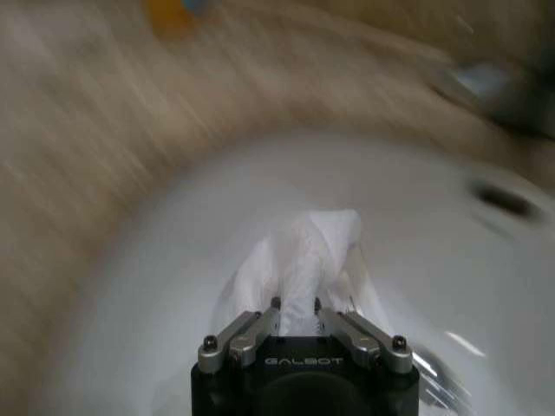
The z-distance from the camera to point x=328, y=328 is 146 millimetres.
In this image, the depth of point x=488, y=100 is roughly 242 millimetres.
In the comparison between point x=472, y=117 and point x=334, y=327, the closer to the camera is point x=334, y=327.
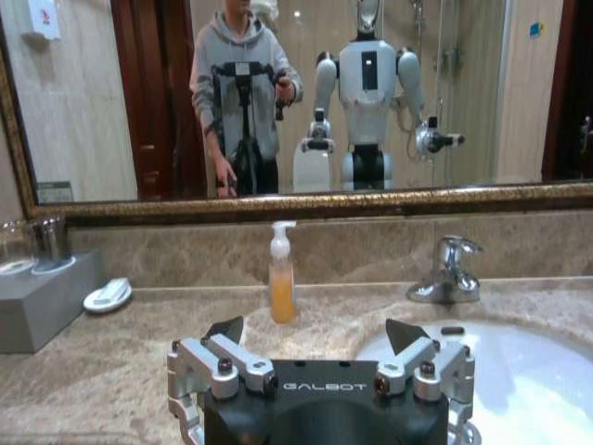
The z-distance from the camera to point x=59, y=95 is 801 millimetres.
In this image, the depth of point x=73, y=54 is roughly 851 millimetres.
In the comparison between point x=161, y=349 and point x=240, y=174, the closer to the camera is point x=161, y=349.
